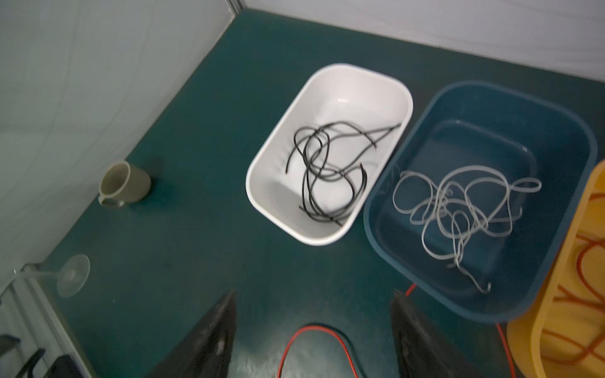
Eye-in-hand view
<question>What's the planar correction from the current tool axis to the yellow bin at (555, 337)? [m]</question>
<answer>0.254 metres right, 0.147 metres down.</answer>
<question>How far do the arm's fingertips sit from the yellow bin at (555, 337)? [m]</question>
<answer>0.300 metres.</answer>
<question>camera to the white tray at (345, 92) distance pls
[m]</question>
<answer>0.360 metres.</answer>
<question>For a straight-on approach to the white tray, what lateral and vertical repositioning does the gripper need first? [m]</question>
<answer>0.060 metres right, 0.053 metres up.</answer>
